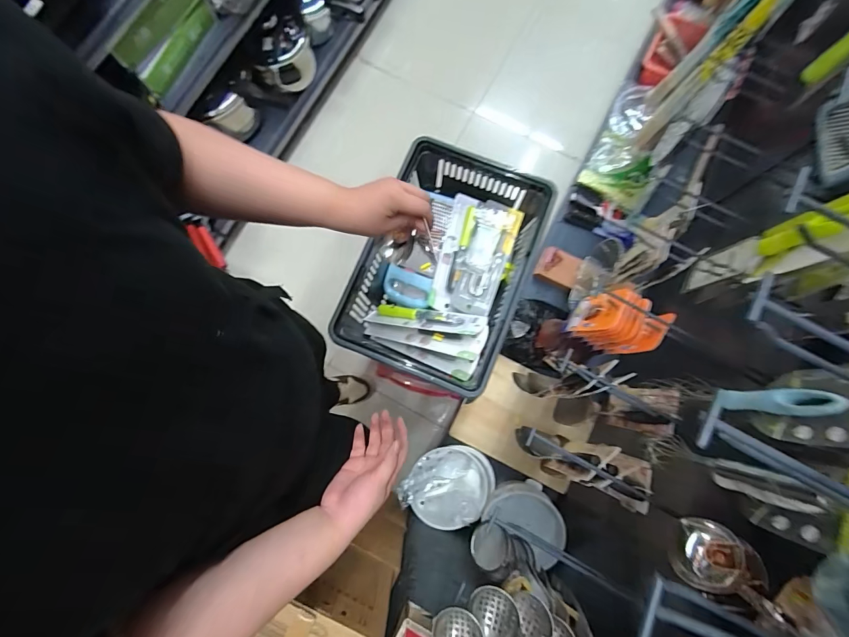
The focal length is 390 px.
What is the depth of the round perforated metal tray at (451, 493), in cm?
110.2
